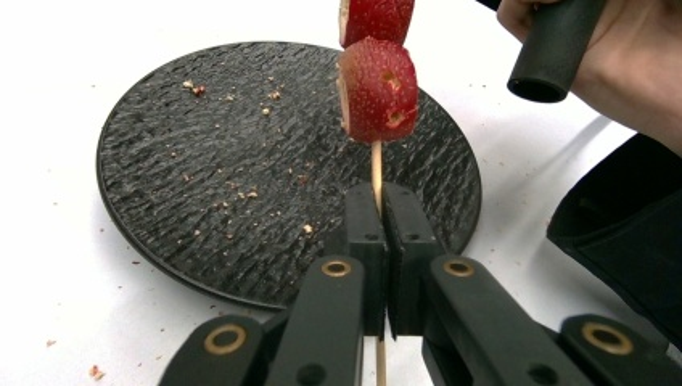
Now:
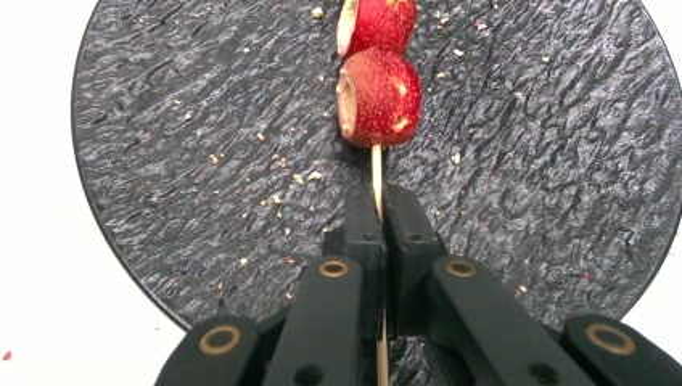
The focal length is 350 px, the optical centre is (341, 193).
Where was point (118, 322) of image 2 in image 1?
[90, 281]
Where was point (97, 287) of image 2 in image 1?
[79, 257]
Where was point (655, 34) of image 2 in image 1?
[462, 136]
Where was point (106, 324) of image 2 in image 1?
[81, 281]
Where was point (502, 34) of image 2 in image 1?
hidden
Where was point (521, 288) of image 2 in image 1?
hidden
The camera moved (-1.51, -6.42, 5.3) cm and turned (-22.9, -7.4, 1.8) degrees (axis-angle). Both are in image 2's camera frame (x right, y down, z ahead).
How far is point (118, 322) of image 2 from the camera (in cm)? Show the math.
Same point in image 1: (90, 281)
Lens distortion: small
With the camera's turn undone = (90, 281) rotated by (22.9, 7.4, -1.8) degrees = (158, 144)
Shift in y = 144 - 322 = -178 px
Pixels from centre = 144 - 193 = -49 px
Depth = (focal length · move down - pixels from centre · move ahead) / shift = (350 · (-6.42) - (-49) · 5.3) / (-178) = (-2247 - (-259.7)) / (-178) = -1987.3 / (-178) = 11.2 cm
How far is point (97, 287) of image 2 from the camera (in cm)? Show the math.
Same point in image 1: (79, 257)
Lens distortion: small
With the camera's turn undone = (79, 257) rotated by (22.9, 7.4, -1.8) degrees = (143, 123)
Shift in y = 123 - 287 = -164 px
Pixels from centre = 123 - 193 = -70 px
Depth = (focal length · move down - pixels from centre · move ahead) / shift = (350 · (-6.42) - (-70) · 5.3) / (-164) = (-2247 - (-371)) / (-164) = -1876 / (-164) = 11.4 cm
